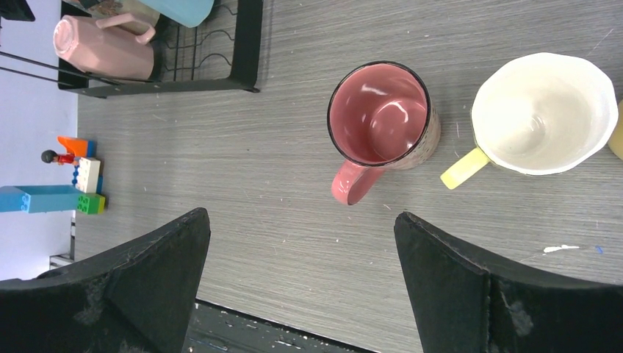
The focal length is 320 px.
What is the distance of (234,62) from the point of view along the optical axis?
1.265 ft

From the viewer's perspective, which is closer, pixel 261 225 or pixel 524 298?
pixel 524 298

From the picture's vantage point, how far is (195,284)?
130 mm

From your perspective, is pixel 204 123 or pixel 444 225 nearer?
pixel 444 225

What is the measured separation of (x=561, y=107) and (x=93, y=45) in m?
0.544

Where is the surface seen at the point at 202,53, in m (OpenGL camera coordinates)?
(-0.160, 0.193, -0.481)

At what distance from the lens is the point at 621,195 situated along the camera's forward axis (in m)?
0.280

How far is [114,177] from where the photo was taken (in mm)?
603

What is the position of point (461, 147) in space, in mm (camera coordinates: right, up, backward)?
(165, 35, -338)

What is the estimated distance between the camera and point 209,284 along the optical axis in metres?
0.498

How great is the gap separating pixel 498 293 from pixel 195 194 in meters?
0.493

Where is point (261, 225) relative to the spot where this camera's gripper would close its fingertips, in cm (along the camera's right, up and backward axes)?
(-6.2, -4.6, -30.4)

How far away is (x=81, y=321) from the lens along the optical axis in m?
0.065

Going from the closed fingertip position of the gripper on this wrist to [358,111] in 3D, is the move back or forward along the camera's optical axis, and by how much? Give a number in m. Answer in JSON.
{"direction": "forward", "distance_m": 0.176}

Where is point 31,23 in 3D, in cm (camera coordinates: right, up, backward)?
(-55.4, 31.4, -63.2)

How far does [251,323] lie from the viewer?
0.462 m

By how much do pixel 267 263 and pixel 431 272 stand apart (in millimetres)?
367

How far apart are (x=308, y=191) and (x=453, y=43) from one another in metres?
0.239

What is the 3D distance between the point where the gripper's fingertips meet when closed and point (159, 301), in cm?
7.0

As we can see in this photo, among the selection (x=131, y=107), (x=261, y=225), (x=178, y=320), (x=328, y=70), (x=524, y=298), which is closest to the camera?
(x=524, y=298)

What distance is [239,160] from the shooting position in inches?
18.51

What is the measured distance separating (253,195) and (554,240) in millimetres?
355

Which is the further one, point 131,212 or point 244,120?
point 131,212

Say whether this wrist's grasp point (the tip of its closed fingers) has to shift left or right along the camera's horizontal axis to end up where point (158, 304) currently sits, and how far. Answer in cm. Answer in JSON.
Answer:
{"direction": "left", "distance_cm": 4.4}

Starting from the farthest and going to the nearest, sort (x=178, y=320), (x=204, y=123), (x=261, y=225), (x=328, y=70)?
(x=204, y=123), (x=261, y=225), (x=328, y=70), (x=178, y=320)

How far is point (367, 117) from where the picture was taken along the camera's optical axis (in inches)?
13.95

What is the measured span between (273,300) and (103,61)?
41.9 cm
